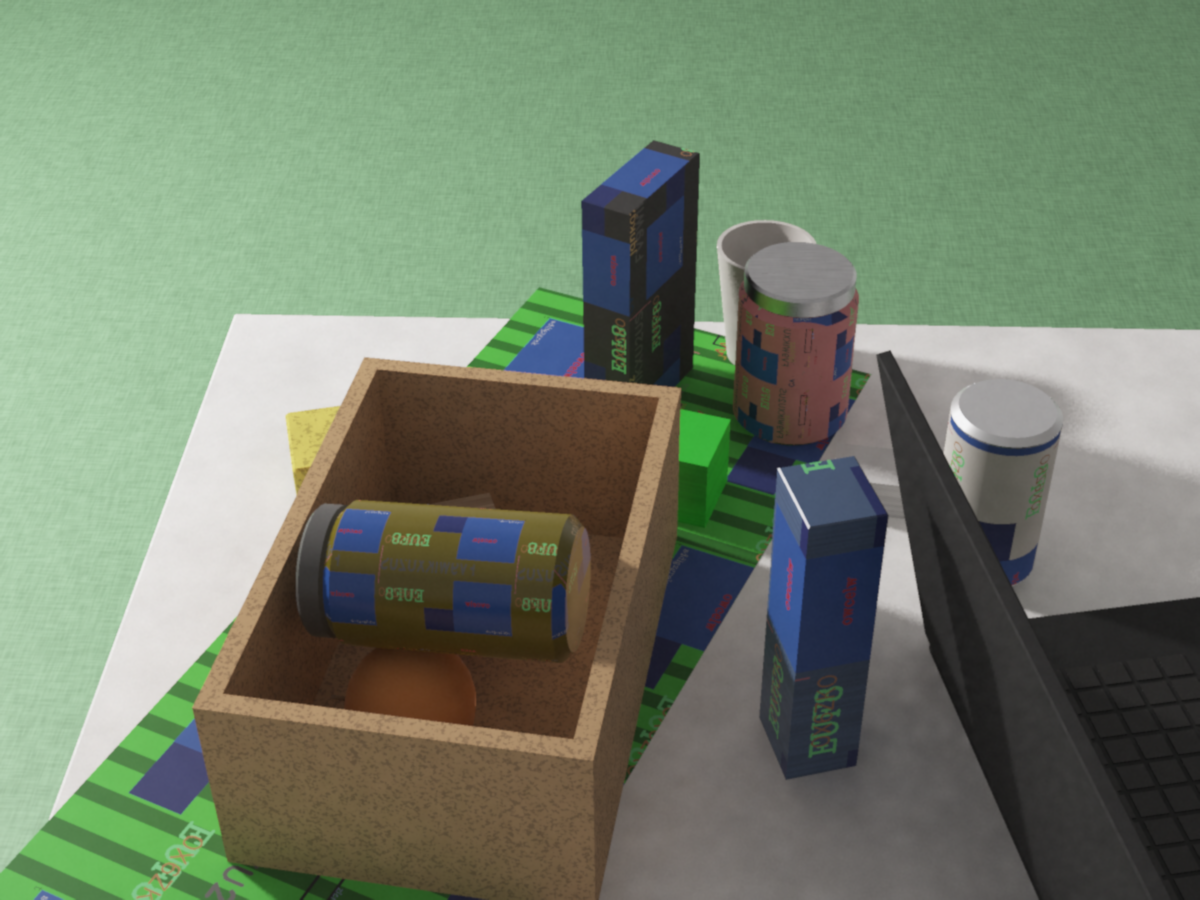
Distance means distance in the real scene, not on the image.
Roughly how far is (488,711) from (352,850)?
0.443 feet

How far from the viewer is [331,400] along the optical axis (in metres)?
1.232

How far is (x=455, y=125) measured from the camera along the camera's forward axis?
9.529ft

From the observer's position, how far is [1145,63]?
3.066 meters

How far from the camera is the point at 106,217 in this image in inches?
105.40

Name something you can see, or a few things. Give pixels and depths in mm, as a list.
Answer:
- box (820, 614): 876 mm
- can (1005, 464): 1003 mm

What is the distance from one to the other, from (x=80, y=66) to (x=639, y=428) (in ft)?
7.743

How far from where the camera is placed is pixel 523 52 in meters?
3.121

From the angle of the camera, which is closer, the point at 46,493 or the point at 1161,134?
the point at 46,493

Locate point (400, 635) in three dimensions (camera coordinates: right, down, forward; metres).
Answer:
(-0.104, 0.097, 0.891)

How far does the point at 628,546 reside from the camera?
3.040ft

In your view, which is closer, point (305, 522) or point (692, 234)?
point (305, 522)

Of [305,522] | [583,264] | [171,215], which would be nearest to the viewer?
[305,522]

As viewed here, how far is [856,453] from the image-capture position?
113.5 cm

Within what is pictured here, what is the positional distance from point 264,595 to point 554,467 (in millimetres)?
243

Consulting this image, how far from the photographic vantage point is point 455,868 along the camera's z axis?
2.887 feet

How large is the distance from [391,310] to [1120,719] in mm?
1650

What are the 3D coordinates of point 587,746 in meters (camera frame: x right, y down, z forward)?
(-0.006, 0.142, 0.815)
